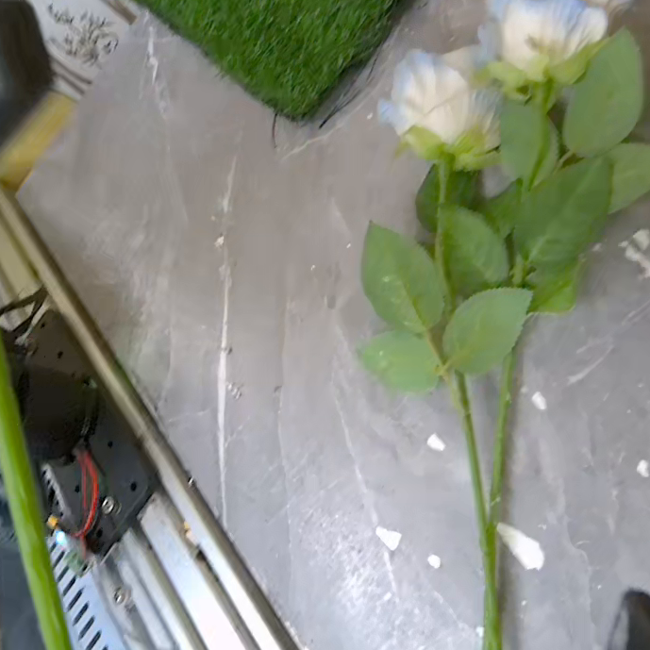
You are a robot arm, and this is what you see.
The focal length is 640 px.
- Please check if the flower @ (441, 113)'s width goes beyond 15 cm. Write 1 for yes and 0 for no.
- 0
